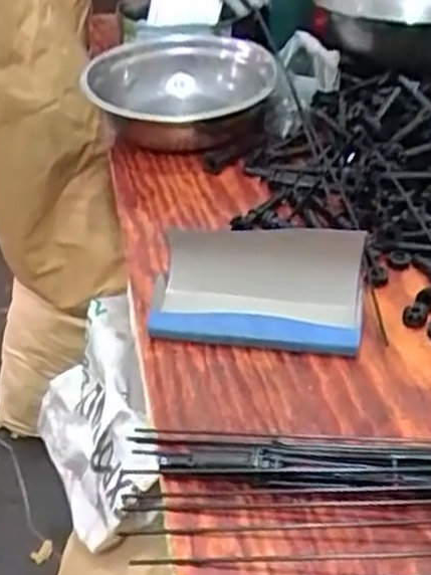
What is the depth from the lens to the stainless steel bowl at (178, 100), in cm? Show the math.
Edge pixels: (80, 88), (277, 74)
Real size across the line of sight ≈ 24.3 cm
Size in pixels = √((277 - 80)² + (88 - 74)²) = 197 px
Focal length ≈ 740 px
Depth = focal length · real size / size in pixels = 740 · 24.3 / 197 = 91.3 cm
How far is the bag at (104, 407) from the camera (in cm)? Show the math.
Edge pixels: (92, 300), (132, 530)
Real size across the line of sight ≈ 33.4 cm
Size in pixels = √((132 - 92)² + (530 - 300)²) = 233 px
Depth = focal length · real size / size in pixels = 740 · 33.4 / 233 = 106.1 cm
